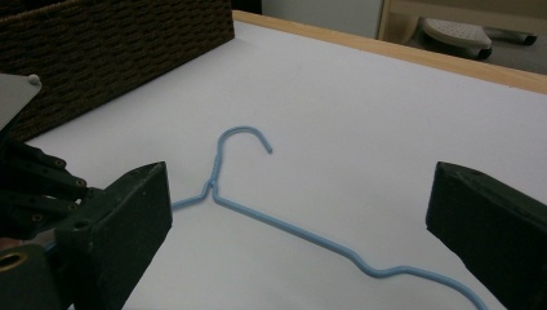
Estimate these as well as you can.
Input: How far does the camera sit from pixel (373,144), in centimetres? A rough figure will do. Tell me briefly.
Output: In this image, the depth of pixel (373,144) is roughly 29 centimetres.
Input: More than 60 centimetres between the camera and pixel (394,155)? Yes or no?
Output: no
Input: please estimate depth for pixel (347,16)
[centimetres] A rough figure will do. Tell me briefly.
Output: The distance from the camera to pixel (347,16) is 144 centimetres.
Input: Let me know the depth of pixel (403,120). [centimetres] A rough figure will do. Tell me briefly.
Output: Pixel (403,120) has a depth from the camera of 31 centimetres.
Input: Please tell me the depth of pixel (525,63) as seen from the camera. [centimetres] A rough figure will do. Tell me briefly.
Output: Pixel (525,63) appears at a camera distance of 145 centimetres.
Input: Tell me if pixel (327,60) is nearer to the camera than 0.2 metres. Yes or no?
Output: no
